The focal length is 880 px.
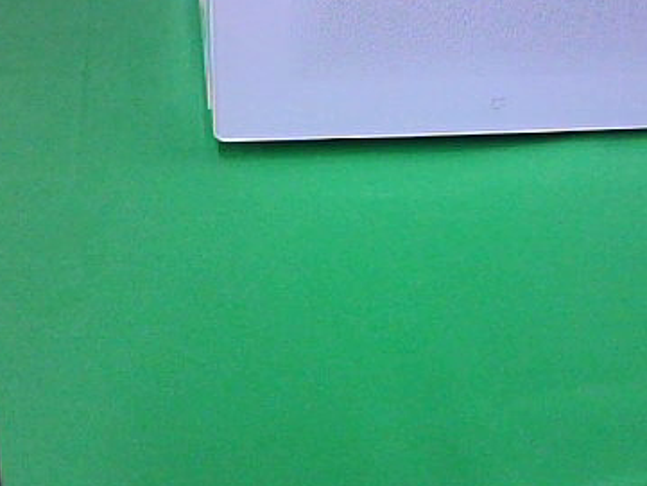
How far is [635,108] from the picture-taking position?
536mm

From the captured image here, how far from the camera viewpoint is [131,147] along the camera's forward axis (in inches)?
21.28

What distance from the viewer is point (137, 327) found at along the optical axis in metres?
0.452

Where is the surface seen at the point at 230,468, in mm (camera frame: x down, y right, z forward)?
(101, -42, 401)

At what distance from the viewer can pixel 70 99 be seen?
56.9 centimetres

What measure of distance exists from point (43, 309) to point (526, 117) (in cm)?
29.7

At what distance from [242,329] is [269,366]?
0.089 ft

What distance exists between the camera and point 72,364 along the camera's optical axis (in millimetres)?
437

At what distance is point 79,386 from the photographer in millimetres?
429

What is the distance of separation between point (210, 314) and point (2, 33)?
0.949 ft

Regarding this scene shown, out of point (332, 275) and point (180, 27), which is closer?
point (332, 275)

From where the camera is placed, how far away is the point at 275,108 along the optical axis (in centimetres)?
51.5

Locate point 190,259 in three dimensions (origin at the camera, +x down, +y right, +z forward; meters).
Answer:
(0.009, -0.072, 0.482)

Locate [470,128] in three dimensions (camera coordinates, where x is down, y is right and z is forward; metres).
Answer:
(-0.070, 0.090, 0.536)

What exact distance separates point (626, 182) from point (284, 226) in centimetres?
21.1

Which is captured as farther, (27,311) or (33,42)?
(33,42)

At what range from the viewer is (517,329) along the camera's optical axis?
0.456 meters

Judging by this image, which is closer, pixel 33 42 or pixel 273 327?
pixel 273 327

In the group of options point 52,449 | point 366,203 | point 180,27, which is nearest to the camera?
point 52,449

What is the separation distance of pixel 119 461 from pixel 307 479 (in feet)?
0.278

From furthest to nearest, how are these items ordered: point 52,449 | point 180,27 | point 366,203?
point 180,27 > point 366,203 > point 52,449

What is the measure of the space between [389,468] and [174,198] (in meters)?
0.205

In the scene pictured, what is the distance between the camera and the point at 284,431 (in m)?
0.413
